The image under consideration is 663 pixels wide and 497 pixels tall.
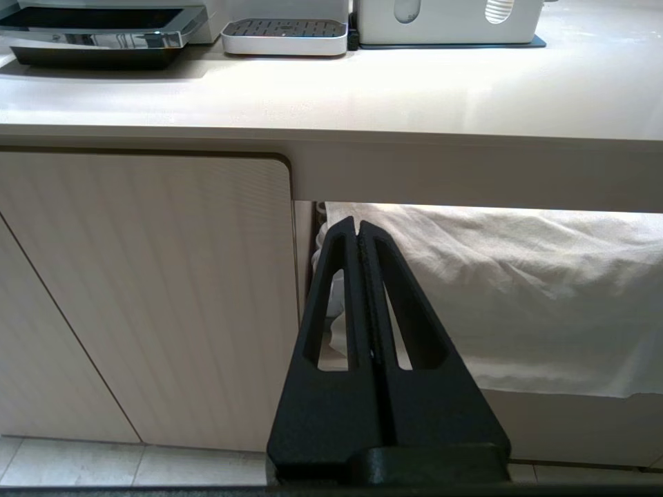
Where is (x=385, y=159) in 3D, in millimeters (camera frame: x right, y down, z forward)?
(63, -104, 532)

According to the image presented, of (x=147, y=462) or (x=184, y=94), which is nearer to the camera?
(x=184, y=94)

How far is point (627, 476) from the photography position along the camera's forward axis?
42.82 inches

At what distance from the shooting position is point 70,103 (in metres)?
0.559

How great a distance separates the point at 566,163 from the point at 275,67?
40.8cm

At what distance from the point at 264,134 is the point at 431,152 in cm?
19.3

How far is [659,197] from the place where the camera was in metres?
0.552

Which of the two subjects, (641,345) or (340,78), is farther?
(641,345)

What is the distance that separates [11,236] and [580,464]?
4.225 feet

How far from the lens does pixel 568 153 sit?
0.516 metres

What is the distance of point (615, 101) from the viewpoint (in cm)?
57.3

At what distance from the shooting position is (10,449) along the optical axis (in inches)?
44.74

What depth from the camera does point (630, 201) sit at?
55.9cm

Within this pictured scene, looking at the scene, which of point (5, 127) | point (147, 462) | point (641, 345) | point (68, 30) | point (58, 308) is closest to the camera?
point (5, 127)

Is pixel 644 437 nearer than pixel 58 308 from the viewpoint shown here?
No

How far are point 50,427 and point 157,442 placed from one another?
27.3 cm

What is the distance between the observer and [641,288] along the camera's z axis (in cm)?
80.3

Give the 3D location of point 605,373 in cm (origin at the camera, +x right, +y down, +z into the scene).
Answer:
(50.6, 23.2, 84.1)

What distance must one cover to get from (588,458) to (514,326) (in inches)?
19.50

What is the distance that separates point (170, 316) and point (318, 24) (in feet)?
1.738

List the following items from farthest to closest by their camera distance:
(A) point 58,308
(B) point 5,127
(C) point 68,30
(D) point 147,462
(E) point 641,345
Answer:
1. (D) point 147,462
2. (E) point 641,345
3. (A) point 58,308
4. (C) point 68,30
5. (B) point 5,127

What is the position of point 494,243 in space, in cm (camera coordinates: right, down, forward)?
(30.2, -1.0, 84.4)

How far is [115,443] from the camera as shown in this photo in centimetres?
114.4
